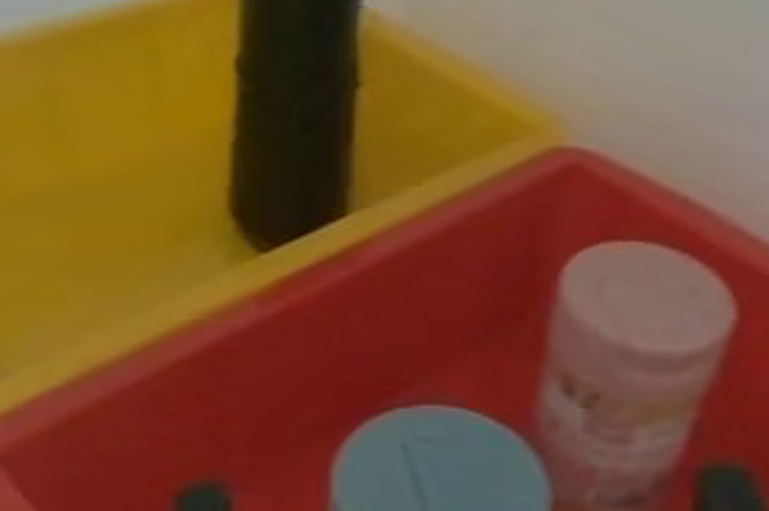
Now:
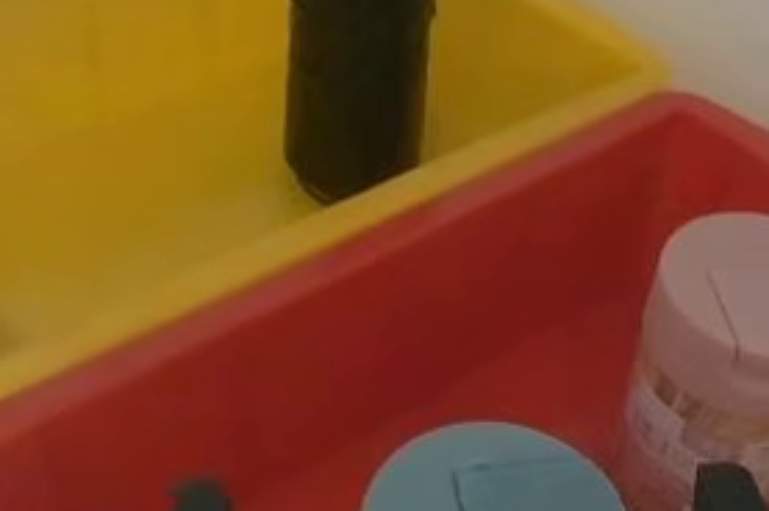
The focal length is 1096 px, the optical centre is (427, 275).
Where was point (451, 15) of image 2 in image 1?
[372, 86]
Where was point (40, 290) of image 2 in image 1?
[15, 333]
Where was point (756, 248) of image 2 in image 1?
[637, 268]
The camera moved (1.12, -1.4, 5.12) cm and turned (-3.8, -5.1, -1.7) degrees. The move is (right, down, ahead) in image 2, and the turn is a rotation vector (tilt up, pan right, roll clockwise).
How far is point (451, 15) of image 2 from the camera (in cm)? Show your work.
Match in image 1: (372, 86)
Lens distortion: small
Without the rotation = (372, 86) rotated by (3.8, 5.1, 1.7) degrees = (476, 10)
Parallax in x = 476 − 451 = 25 px
Pixels from centre = 476 − 427 = 49 px
Depth = (focal length × move right − pixels from centre × move ahead) ÷ parallax = (1096 × 1.12 − 49 × 5.12) ÷ 25 = (1227.52 − 250.88) ÷ 25 = 976.64 ÷ 25 = 39.1 cm
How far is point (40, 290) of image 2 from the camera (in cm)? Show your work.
Match in image 1: (15, 333)
Lens distortion: small
Without the rotation = (15, 333) rotated by (3.8, 5.1, 1.7) degrees = (123, 249)
Parallax in x = 123 − 40 = 83 px
Pixels from centre = 123 − 427 = -304 px
Depth = (focal length × move right − pixels from centre × move ahead) ÷ parallax = (1096 × 1.12 − (-304) × 5.12) ÷ 83 = (1227.52 − (-1556.48)) ÷ 83 = 2784 ÷ 83 = 33.5 cm
